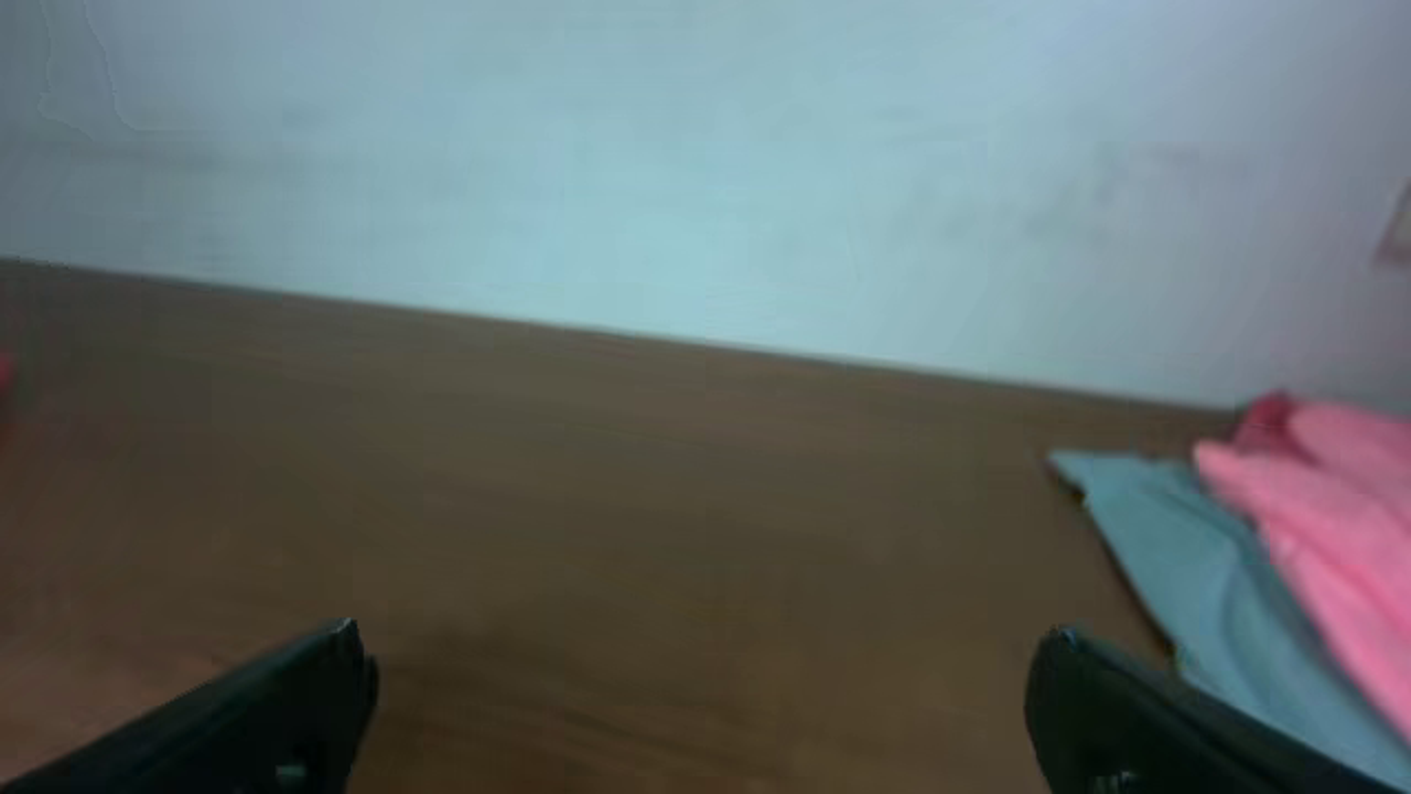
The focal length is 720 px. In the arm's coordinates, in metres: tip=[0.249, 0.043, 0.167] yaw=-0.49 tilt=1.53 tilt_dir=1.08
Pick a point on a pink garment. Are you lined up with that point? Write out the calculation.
Pink garment: pixel (1323, 508)
Where the gripper would land if it went straight down: below the picture
Offset right in the picture ≈ 0.344 m
Offset up in the picture ≈ 0.249 m
Picture right, in the arm's axes = (cos(yaw), sin(yaw)) = (cos(-0.49), sin(-0.49)) = (0.882, -0.471)
Picture up, in the arm's axes = (-sin(yaw), cos(yaw)) = (0.471, 0.882)
Move = offset right * picture right + offset up * picture up = 0.344 * (0.882, -0.471) + 0.249 * (0.471, 0.882) = (0.421, 0.058) m
New position = tip + move = (0.249, 0.043) + (0.421, 0.058) = (0.670, 0.101) m
Distance to move = sqrt(0.421^2 + 0.058^2) = 0.425 m
Lined up (within 0.02 m)? 0.425 >= 0.02, so no
